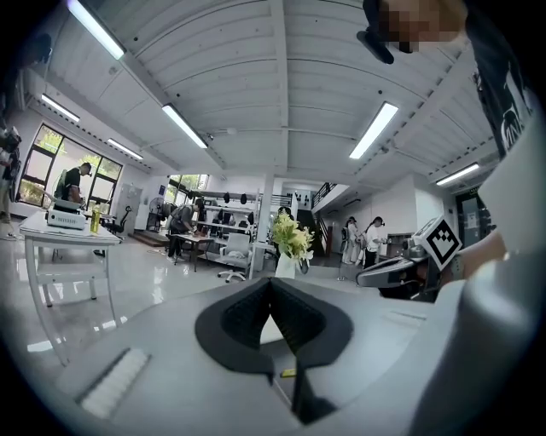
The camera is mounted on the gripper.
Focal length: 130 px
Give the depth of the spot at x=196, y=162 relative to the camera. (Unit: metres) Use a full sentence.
The spot at x=196, y=162 appears at a camera distance of 3.84 meters.
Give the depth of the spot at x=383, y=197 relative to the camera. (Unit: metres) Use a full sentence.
The spot at x=383, y=197 appears at a camera distance of 3.72 meters.
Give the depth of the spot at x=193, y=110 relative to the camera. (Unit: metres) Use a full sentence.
The spot at x=193, y=110 appears at a camera distance of 1.79 meters.
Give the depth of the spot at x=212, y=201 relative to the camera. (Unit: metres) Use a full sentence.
The spot at x=212, y=201 appears at a camera distance of 3.31 meters.
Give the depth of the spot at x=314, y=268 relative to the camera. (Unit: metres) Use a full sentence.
The spot at x=314, y=268 appears at a camera distance of 3.41 meters.
